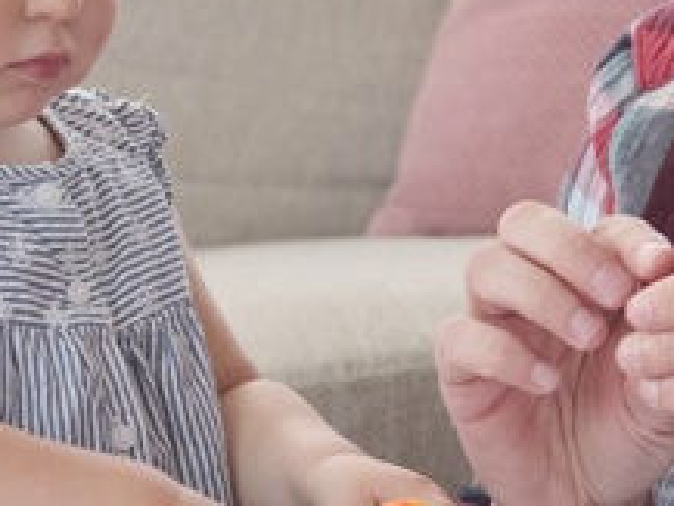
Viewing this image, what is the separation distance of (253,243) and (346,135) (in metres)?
0.15

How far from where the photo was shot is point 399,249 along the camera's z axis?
102 inches

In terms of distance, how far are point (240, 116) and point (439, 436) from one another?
0.69 meters

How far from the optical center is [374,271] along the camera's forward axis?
7.78ft

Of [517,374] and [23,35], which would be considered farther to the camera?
[23,35]

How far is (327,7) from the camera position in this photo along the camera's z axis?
2844 millimetres

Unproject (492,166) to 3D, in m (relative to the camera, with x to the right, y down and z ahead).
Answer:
(0.15, -0.09, 2.70)

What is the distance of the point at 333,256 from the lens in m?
2.56

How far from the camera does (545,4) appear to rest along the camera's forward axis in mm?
2715

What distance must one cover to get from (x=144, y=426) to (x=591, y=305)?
0.41m

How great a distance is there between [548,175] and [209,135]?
13.8 inches

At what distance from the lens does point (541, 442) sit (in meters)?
1.35

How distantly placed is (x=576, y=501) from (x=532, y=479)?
0.09 feet

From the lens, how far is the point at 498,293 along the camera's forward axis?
47.7 inches

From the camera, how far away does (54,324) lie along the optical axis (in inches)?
59.4

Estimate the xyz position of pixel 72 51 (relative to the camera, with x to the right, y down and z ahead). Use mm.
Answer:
(-143, -110, 1494)

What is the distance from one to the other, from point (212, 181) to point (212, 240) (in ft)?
0.20

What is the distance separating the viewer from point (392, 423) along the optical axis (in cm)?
215

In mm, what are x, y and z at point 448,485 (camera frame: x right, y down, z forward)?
(88, 184, 2169)
